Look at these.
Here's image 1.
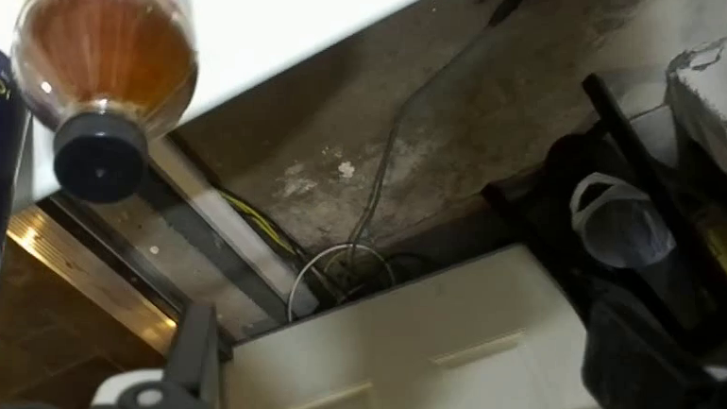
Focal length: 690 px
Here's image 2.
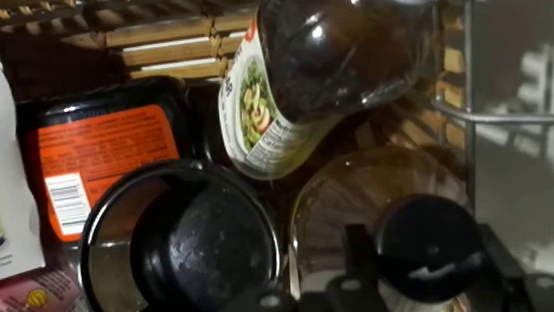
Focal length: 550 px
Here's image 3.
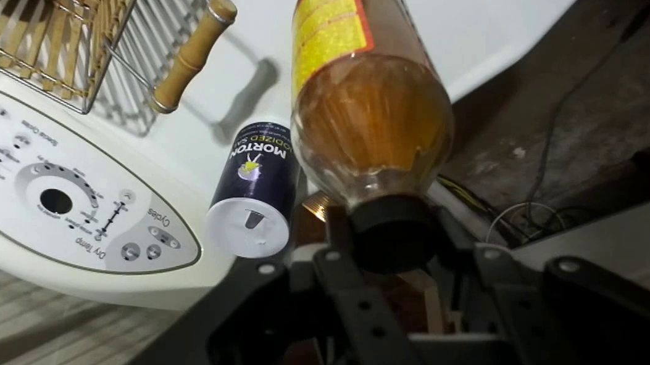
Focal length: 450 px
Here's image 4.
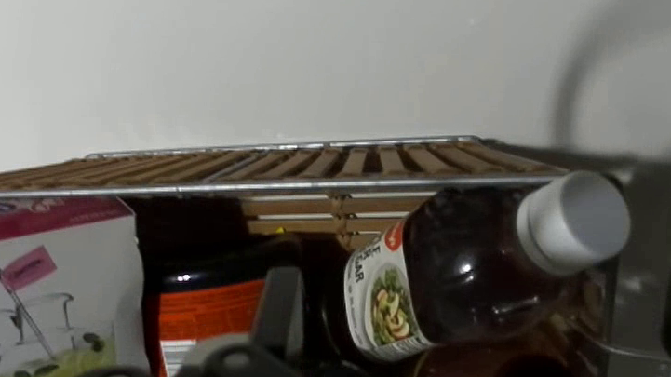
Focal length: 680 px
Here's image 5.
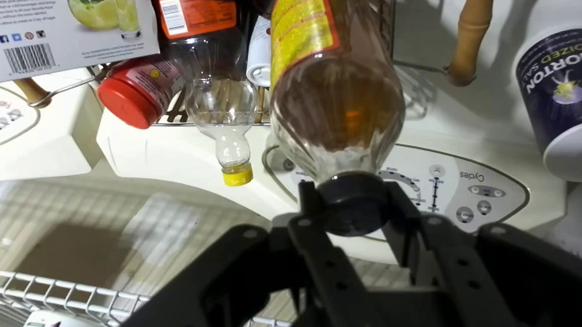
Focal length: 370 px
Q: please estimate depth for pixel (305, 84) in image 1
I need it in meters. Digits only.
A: 1.36
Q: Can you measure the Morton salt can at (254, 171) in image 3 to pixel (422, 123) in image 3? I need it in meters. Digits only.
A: 0.29
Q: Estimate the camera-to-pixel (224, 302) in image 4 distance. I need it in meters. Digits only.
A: 0.32
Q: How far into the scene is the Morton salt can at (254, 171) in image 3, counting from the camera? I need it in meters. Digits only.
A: 0.45
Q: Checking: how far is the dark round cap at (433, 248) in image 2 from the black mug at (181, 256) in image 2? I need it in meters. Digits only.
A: 0.14
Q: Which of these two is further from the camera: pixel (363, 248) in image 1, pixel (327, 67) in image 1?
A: pixel (363, 248) in image 1
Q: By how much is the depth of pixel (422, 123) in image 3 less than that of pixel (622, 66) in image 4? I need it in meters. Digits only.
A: 0.15
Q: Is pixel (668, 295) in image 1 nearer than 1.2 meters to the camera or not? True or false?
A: False
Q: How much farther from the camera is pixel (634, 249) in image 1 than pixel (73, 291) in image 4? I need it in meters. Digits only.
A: 1.25
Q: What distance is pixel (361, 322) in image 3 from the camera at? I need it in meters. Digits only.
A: 0.09
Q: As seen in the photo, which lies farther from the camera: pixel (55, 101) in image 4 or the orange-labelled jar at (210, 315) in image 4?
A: pixel (55, 101) in image 4
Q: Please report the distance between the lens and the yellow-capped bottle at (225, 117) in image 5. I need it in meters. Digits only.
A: 0.40
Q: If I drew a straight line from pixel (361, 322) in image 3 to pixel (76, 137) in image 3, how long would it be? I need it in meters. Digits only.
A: 0.50
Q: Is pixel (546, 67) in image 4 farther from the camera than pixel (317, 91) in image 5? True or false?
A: True
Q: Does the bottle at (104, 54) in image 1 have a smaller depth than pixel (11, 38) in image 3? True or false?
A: True
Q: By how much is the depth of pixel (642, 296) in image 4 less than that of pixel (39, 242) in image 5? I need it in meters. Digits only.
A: 0.42
